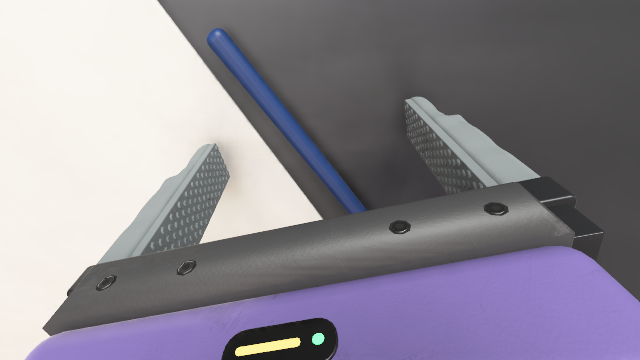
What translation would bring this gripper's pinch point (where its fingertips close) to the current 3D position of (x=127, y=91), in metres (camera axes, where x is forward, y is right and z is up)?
(-0.006, -0.106, 0.027)

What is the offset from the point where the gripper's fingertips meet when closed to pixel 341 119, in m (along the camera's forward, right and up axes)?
(0.009, 0.018, 0.014)

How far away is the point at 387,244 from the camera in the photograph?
0.07m

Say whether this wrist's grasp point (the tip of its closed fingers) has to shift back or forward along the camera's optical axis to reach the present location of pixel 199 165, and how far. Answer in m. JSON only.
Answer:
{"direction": "back", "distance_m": 0.027}

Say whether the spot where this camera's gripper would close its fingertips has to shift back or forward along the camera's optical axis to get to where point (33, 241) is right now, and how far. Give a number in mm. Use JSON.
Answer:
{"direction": "forward", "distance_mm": 48}

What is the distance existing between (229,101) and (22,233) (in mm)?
192

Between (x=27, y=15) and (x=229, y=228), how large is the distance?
0.532 feet

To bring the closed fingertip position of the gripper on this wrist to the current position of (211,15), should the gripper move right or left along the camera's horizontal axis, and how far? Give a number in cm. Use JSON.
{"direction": "left", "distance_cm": 5.2}

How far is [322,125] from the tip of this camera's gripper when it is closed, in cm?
1.6

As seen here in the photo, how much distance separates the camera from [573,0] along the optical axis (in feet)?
0.53

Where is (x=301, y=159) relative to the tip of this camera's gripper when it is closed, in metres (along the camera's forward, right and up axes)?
(0.022, -0.008, -0.010)

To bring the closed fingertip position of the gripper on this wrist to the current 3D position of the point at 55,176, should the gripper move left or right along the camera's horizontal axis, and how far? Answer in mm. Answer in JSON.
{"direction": "left", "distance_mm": 170}

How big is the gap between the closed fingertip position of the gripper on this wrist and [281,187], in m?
0.05

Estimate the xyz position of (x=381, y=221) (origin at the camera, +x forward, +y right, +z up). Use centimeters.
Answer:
(7.2, 1.4, -1.0)

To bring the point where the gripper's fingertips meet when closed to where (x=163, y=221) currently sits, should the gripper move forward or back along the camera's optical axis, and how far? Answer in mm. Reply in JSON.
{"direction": "back", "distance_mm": 66}

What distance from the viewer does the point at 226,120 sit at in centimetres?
18.8

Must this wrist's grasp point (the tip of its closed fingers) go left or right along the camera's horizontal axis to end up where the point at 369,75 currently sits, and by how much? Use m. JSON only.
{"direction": "right", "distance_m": 0.033}

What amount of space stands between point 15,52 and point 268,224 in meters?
0.17

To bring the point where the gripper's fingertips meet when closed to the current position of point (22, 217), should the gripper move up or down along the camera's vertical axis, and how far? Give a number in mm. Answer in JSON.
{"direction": "down", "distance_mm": 50}

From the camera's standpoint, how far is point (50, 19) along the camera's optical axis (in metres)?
0.16
